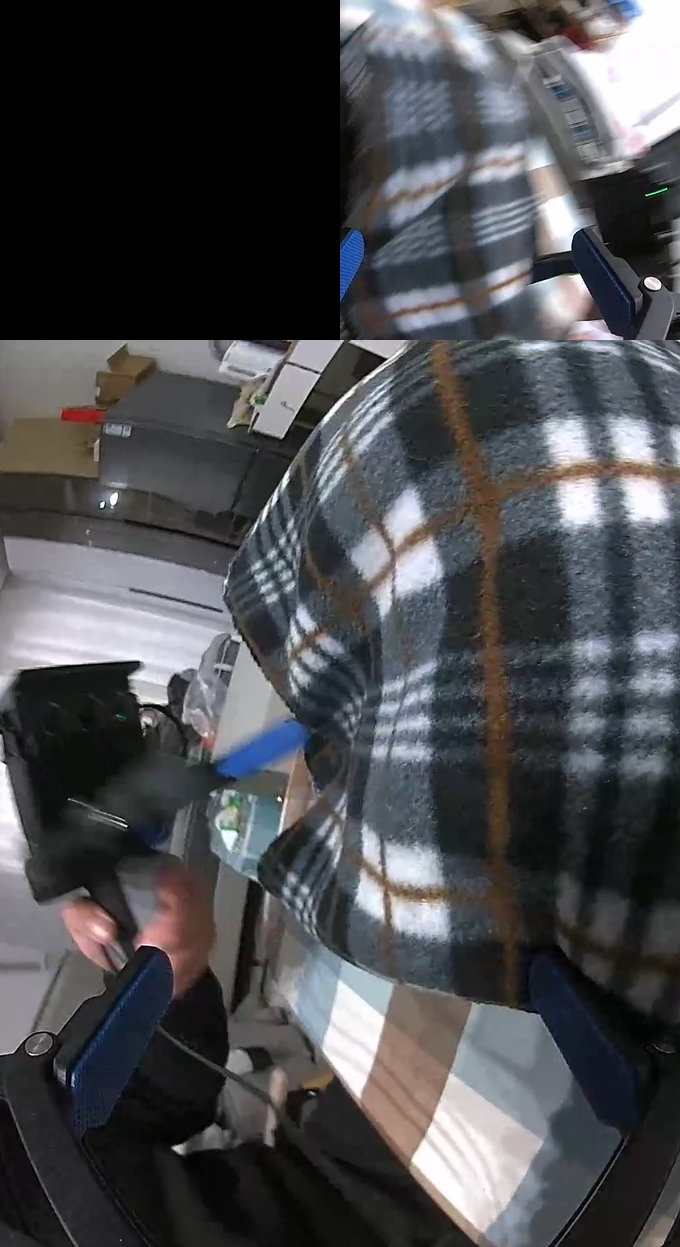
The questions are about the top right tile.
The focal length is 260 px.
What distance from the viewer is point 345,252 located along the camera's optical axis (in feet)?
0.25

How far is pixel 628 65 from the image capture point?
1369mm

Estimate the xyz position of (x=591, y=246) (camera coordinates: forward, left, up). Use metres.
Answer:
(0.097, -0.034, -0.031)

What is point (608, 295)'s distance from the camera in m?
0.08

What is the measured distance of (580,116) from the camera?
525mm

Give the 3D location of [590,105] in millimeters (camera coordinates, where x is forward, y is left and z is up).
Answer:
(511, -175, 133)

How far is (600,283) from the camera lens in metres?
0.09

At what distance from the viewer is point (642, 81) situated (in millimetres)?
1350

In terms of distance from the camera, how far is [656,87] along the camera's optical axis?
1306mm

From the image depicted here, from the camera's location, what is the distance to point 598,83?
0.52 metres

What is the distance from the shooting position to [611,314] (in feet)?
0.24
